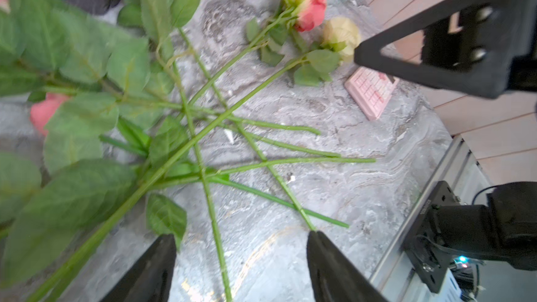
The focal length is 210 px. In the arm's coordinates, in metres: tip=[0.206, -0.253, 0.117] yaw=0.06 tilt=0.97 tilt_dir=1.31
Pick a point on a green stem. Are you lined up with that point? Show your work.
Green stem: pixel (61, 271)
Where the gripper would land, going straight down: (191, 232)
Error right in the image: about -0.080 m
Error up in the image: about -0.016 m
Image right, in the arm's axes = (cos(yaw), sin(yaw)) = (cos(0.06), sin(0.06)) = (0.998, 0.060)
Image up, in the arm's axes = (-sin(yaw), cos(yaw)) = (-0.060, 0.998)
Move = error right * image right + error up * image up = -0.080 * (0.998, 0.060) + (-0.016) * (-0.060, 0.998) = (-0.079, -0.021) m
Target = tip + move = (0.206, -0.253) + (-0.079, -0.021) = (0.127, -0.274) m
Length of the move = sqrt((-0.079)^2 + (-0.021)^2) = 0.082 m
Lined up (within 0.02 m)? 0.082 >= 0.02, so no
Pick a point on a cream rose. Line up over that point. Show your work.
Cream rose: pixel (341, 30)
Where the gripper would land, going straight down: (191, 232)
Error right in the image: about 0.209 m
Error up in the image: about 0.278 m
Image right, in the arm's axes = (cos(yaw), sin(yaw)) = (cos(0.06), sin(0.06)) = (0.998, 0.060)
Image up, in the arm's axes = (-sin(yaw), cos(yaw)) = (-0.060, 0.998)
Move = error right * image right + error up * image up = 0.209 * (0.998, 0.060) + 0.278 * (-0.060, 0.998) = (0.192, 0.290) m
Target = tip + move = (0.206, -0.253) + (0.192, 0.290) = (0.398, 0.037) m
Length of the move = sqrt(0.192^2 + 0.290^2) = 0.348 m
Lined up to begin with (within 0.02 m)? 0.348 >= 0.02, so no
